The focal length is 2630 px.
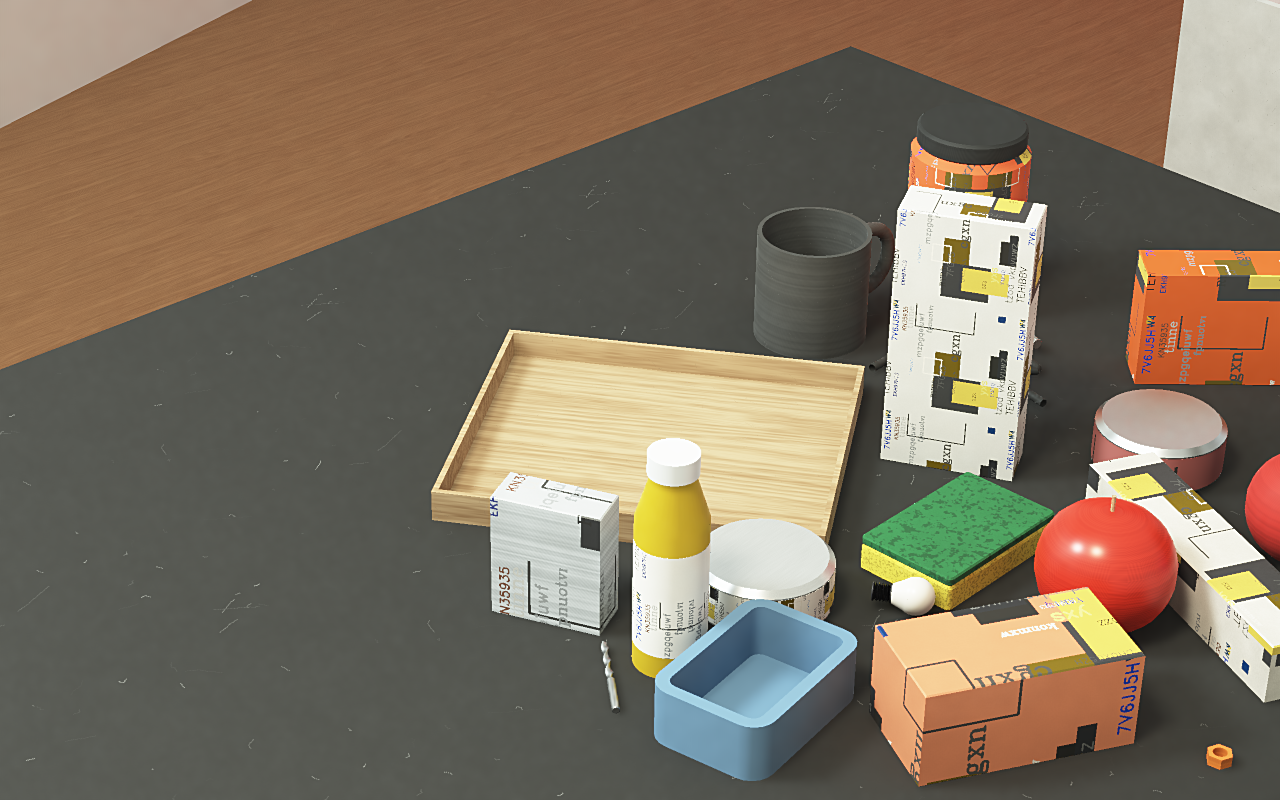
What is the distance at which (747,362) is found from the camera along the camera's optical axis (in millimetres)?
1798

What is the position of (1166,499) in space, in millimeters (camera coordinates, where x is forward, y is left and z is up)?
(1610, -322, -61)

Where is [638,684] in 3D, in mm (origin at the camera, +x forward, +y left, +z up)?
(1504, 1, -162)

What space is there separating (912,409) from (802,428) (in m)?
0.087

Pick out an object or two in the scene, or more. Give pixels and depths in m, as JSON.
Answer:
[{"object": "can", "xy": [770, 568], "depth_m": 1.546}, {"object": "bottle", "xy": [670, 557], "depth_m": 1.466}]

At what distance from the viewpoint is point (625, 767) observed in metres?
1.438

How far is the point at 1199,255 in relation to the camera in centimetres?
179.5

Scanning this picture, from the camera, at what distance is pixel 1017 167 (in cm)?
183.1

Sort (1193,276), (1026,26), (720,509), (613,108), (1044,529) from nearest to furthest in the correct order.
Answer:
(1044,529) < (720,509) < (1193,276) < (613,108) < (1026,26)

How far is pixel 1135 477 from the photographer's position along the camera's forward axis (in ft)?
5.353

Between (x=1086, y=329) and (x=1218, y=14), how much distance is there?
212.3 centimetres

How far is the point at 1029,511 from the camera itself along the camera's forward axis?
5.328 feet

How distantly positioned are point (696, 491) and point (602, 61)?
3088 millimetres

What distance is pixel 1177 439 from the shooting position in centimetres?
168.1

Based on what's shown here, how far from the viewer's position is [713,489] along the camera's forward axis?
1.681 meters

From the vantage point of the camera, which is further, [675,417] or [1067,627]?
[675,417]

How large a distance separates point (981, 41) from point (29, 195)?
166.0 centimetres

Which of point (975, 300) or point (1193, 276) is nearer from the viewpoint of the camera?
point (975, 300)
